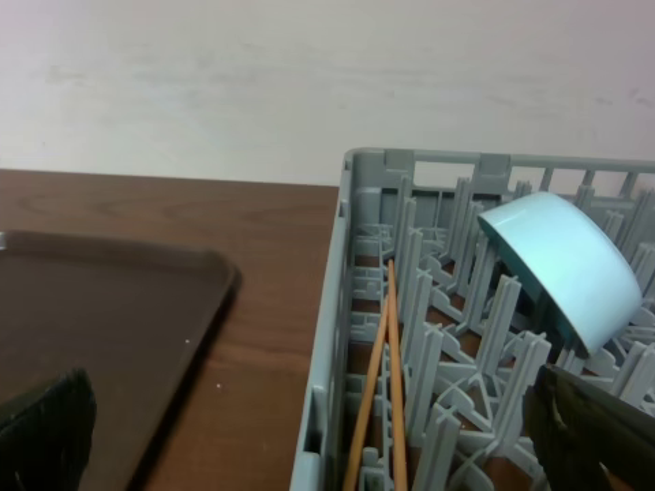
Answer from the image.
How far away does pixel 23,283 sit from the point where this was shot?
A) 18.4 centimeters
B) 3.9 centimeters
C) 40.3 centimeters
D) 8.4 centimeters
C
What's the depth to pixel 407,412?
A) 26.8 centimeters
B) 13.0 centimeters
A
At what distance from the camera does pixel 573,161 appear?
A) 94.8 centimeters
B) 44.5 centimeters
B
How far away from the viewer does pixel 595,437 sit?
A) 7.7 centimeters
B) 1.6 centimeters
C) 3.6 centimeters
A
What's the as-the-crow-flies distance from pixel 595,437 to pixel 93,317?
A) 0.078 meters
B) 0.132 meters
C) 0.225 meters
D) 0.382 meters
D
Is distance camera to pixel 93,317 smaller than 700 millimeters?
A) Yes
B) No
A
